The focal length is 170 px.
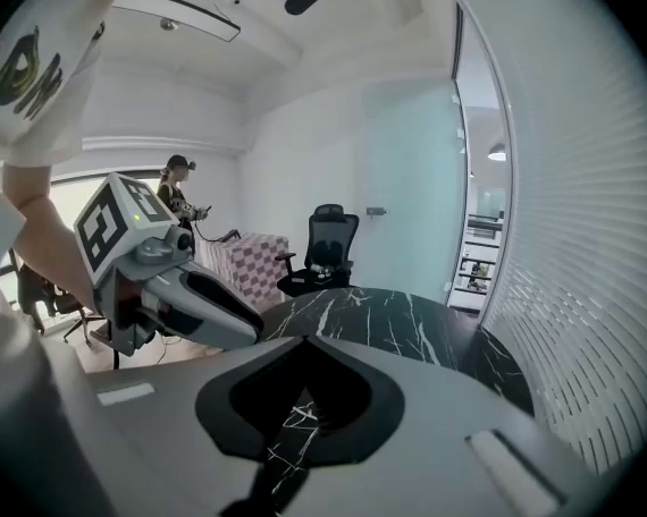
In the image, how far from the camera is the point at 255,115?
6.874ft

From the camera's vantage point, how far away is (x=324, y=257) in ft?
5.635

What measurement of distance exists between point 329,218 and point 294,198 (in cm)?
76.0

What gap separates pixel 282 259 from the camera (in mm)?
1501

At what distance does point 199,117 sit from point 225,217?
1675mm

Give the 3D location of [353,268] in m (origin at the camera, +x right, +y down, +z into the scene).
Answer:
(0.350, 0.112, 1.978)

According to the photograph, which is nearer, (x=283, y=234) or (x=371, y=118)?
(x=371, y=118)

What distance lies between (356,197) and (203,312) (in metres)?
1.821

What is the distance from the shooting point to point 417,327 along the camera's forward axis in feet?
1.622

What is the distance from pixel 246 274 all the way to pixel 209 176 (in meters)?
2.072

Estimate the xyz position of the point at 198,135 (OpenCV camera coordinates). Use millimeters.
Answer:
(-1767, -1771, 1736)

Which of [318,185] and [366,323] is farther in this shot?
[318,185]

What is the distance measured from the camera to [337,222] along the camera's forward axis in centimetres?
162.4

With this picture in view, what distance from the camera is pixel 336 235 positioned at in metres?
1.643

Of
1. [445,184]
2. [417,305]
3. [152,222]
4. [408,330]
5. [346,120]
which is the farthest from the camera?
[346,120]

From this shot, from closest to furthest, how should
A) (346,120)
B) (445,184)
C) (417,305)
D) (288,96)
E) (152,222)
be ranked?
(152,222) < (417,305) < (445,184) < (346,120) < (288,96)

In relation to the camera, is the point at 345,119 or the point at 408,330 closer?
the point at 408,330

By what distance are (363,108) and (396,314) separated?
6.434 ft

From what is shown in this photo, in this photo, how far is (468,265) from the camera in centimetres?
161.3

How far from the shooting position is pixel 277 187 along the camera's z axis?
2.228 meters

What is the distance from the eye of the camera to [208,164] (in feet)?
7.124

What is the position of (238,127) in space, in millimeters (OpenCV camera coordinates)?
(-1394, -2225, 2238)

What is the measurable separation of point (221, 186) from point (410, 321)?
3109mm
